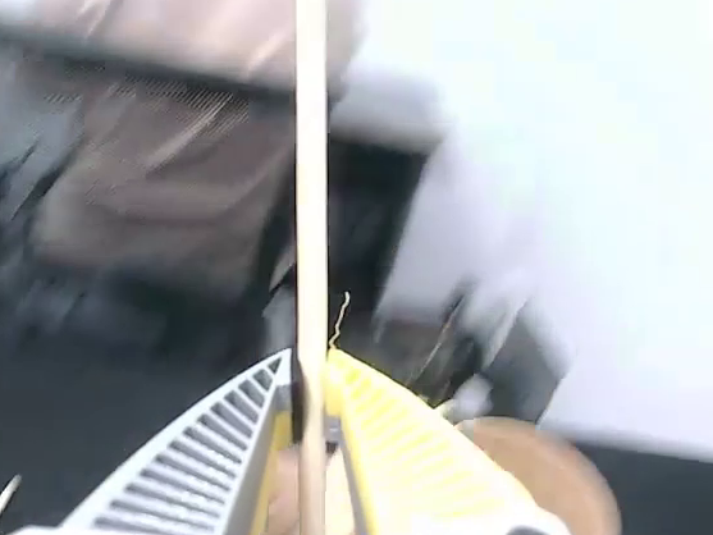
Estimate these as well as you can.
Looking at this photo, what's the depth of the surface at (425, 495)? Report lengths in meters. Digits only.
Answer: 0.08
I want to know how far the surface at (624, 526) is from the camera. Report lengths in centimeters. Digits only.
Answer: 53
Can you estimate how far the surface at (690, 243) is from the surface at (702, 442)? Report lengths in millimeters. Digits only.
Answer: 261
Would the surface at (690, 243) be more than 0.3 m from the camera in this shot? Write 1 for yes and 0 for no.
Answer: 1
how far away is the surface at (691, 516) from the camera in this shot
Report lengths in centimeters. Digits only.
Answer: 56
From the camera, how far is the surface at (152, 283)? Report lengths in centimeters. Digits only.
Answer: 74
